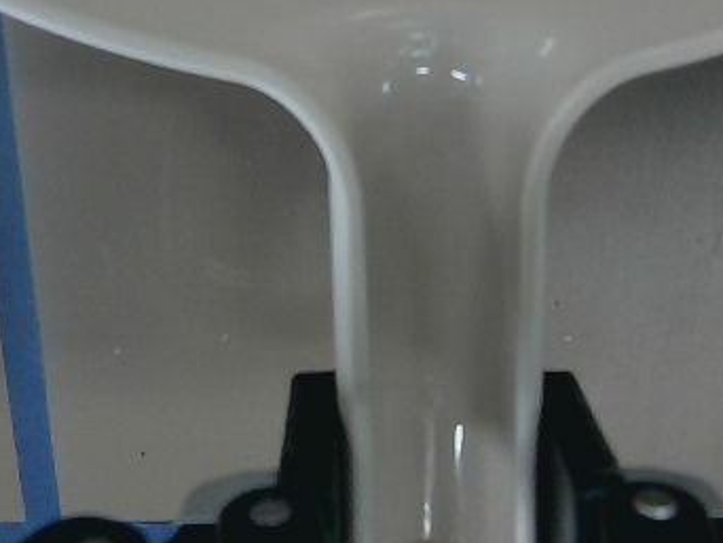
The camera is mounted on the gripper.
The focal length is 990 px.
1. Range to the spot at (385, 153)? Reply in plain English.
The distance from the camera to the spot at (385, 153) is 5.8 in.
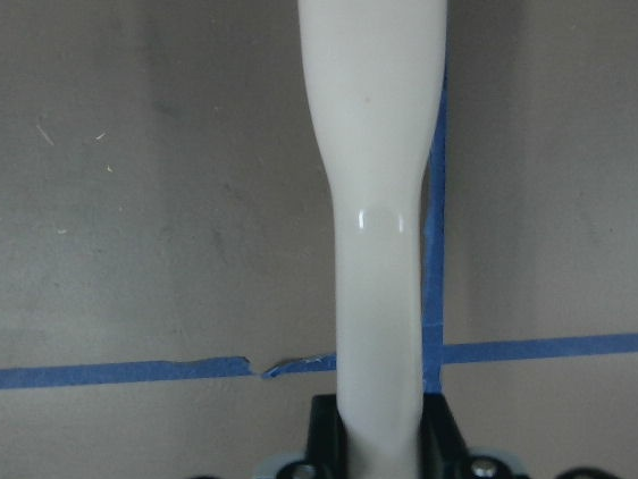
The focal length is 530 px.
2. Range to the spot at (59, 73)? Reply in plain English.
The distance from the camera to the spot at (59, 73) is 8.2 in.
